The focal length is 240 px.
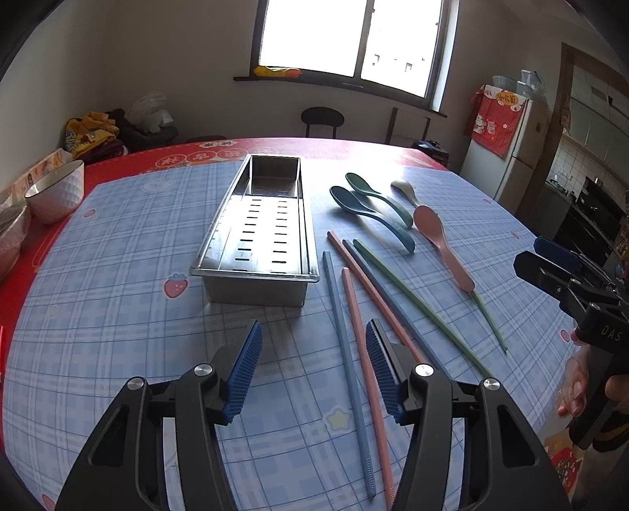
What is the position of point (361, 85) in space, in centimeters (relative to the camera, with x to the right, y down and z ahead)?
(33.0, -118.3, 128.5)

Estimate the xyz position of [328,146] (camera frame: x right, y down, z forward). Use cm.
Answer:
(4.2, -31.6, 61.2)

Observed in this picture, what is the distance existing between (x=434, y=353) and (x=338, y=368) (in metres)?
0.085

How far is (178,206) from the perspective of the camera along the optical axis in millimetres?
302

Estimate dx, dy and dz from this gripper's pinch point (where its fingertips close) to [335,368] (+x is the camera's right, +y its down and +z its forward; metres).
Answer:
(0.017, 0.043, 0.034)

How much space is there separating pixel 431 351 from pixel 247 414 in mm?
151

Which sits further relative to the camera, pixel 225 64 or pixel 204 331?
pixel 225 64

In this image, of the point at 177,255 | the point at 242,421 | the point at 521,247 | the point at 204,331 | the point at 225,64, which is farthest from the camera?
the point at 225,64

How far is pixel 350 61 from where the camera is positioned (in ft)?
3.847

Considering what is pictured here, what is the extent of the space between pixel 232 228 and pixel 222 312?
0.395ft

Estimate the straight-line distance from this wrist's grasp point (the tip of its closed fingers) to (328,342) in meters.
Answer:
0.059

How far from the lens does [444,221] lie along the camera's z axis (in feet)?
1.217

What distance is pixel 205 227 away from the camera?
0.890ft

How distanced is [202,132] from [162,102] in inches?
12.87

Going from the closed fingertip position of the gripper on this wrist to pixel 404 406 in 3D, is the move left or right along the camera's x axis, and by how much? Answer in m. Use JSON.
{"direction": "right", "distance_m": 0.029}

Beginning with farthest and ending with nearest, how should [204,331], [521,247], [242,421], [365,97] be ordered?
[365,97], [521,247], [204,331], [242,421]

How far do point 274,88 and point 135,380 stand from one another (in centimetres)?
142.4

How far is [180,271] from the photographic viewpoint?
8.42 inches

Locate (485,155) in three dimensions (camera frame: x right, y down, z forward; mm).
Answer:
(1368, -841, 1421)

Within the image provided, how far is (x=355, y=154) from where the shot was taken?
0.585 m

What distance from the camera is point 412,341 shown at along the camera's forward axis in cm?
18.7

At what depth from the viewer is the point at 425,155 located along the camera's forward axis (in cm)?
75.5

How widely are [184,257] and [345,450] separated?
0.227 meters

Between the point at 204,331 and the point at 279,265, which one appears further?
the point at 279,265

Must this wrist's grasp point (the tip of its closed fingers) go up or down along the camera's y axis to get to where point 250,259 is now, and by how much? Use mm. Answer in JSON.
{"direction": "up", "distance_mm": 37}

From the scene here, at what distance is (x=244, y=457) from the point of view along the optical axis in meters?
0.107

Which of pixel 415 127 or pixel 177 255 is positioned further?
pixel 415 127
